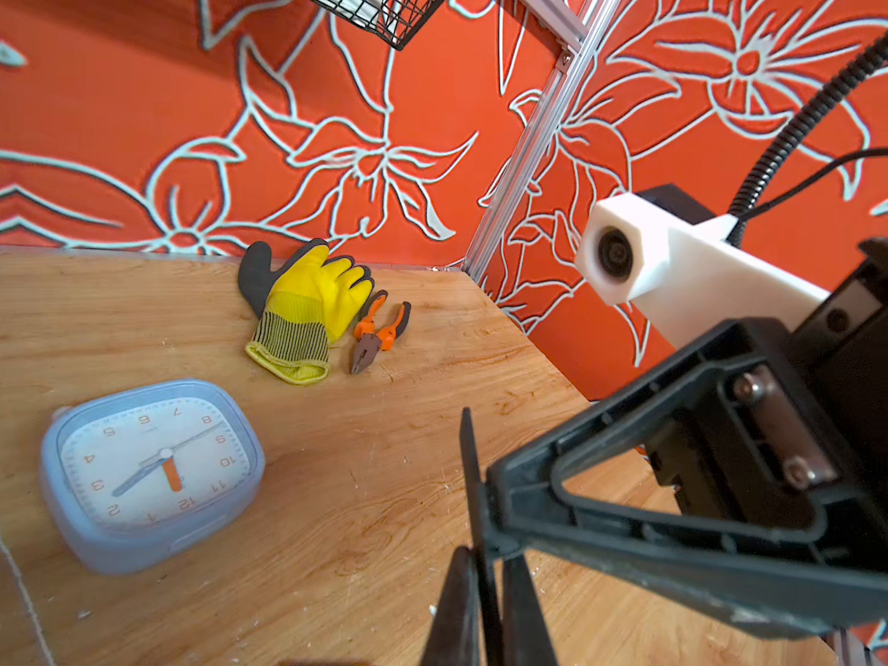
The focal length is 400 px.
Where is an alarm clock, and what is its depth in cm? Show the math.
Location: (152, 459)
Edges: (115, 394), (187, 547)
Size in pixels = √((187 − 115)² + (547 − 394)²) = 169 px
Real size ≈ 9.4 cm
Distance from the camera = focal length × real size / size in pixels = 400 × 9.4 / 169 = 22.2 cm
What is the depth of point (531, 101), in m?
0.663
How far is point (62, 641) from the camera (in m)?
0.186
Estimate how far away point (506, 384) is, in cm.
53.6
